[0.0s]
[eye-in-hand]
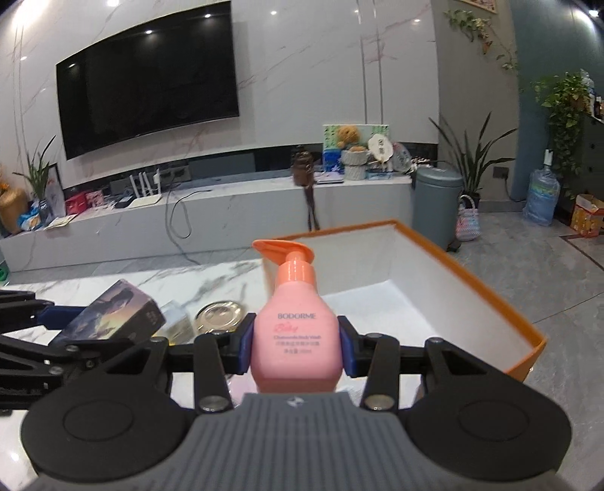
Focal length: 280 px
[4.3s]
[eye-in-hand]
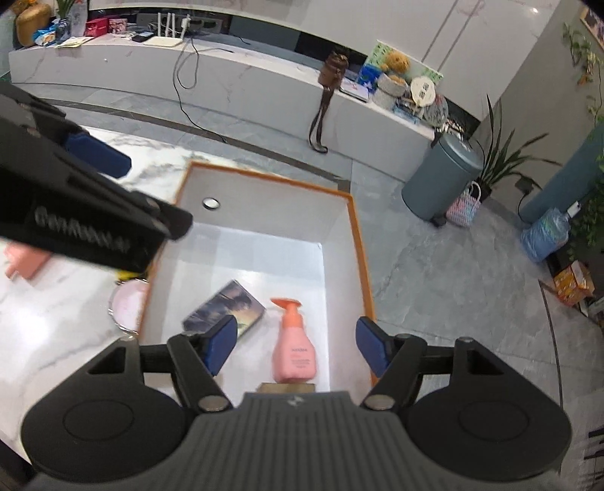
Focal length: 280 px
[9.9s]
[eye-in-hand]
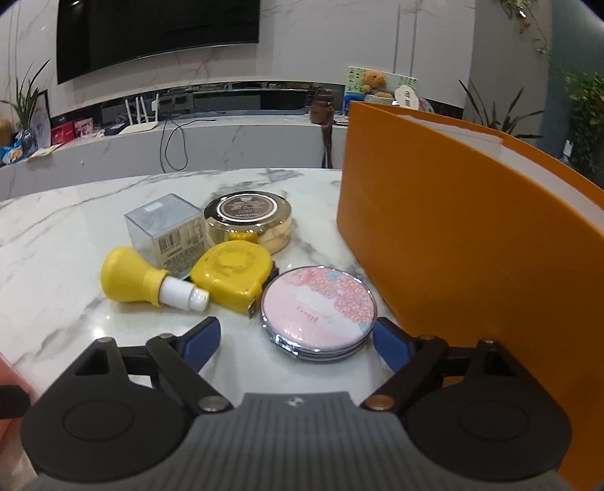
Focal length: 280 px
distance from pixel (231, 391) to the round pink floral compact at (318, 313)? 0.06 m
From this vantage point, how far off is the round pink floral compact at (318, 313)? 0.14 m
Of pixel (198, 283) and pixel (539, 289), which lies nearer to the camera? Pixel (539, 289)
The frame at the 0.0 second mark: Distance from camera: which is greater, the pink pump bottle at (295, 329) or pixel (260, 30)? Pixel (260, 30)
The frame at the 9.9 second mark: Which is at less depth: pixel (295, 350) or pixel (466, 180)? Pixel (466, 180)
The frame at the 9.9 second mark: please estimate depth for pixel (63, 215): 0.27 m
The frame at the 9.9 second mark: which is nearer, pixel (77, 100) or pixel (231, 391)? Pixel (231, 391)
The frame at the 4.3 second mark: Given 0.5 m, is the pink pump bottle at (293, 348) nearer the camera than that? Yes
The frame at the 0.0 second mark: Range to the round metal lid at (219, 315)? 0.38 m
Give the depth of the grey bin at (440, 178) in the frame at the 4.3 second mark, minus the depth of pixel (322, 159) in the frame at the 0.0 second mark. -0.46 m
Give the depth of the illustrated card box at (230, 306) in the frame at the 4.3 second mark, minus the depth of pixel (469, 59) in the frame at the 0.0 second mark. -0.92 m
